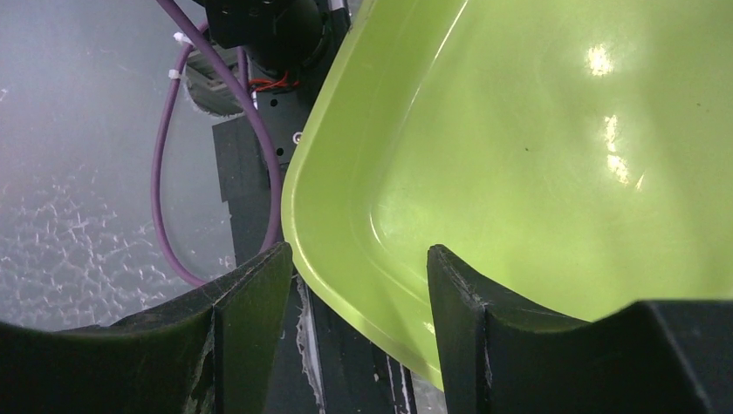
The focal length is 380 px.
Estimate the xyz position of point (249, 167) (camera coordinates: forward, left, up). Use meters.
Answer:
(0.302, 0.093, 0.031)

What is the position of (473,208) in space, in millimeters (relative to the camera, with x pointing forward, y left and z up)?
(260, -74, -1)

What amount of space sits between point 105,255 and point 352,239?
0.759ft

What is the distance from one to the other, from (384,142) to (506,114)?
8.8 cm

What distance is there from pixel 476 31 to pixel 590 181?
0.434ft

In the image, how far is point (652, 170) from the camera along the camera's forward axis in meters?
0.234

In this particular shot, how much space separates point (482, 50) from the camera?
26.9 centimetres

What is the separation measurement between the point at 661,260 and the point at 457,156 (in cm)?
14.2

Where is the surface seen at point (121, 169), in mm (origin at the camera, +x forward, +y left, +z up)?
(336, 216, 33)

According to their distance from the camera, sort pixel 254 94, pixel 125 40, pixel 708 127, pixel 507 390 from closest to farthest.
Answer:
pixel 507 390 → pixel 708 127 → pixel 254 94 → pixel 125 40

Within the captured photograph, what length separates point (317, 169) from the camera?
0.726ft

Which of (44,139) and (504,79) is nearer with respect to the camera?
(504,79)

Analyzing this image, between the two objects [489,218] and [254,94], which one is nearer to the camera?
[489,218]

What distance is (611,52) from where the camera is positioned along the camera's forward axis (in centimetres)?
24.7

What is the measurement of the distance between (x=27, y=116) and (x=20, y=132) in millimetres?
17

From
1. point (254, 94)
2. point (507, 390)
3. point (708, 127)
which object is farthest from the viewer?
point (254, 94)

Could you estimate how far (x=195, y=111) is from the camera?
32.2cm

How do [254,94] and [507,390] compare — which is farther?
[254,94]

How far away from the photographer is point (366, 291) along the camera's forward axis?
21.8 cm

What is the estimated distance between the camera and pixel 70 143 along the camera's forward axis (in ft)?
1.165

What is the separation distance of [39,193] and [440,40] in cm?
38.8

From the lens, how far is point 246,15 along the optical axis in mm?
220

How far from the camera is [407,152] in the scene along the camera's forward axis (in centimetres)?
27.6
